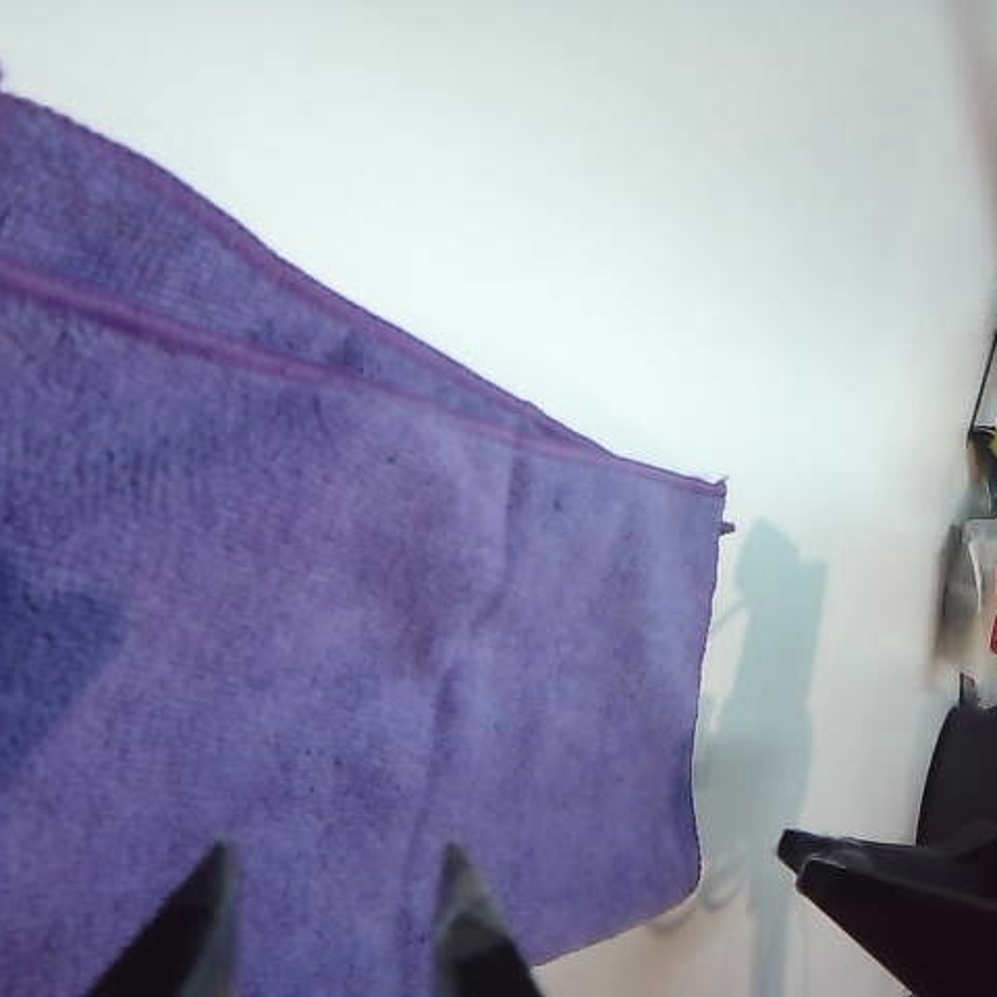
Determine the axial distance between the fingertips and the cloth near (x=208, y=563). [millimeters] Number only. 61
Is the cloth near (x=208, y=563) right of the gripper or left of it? left
